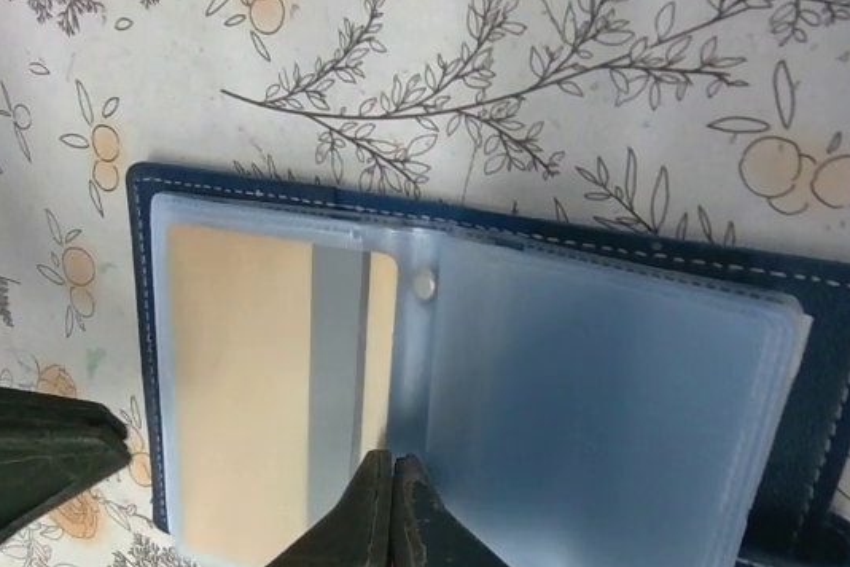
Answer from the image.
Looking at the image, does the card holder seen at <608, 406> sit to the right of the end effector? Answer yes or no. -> Yes.
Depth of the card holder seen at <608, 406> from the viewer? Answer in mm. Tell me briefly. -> I'd say 118 mm.
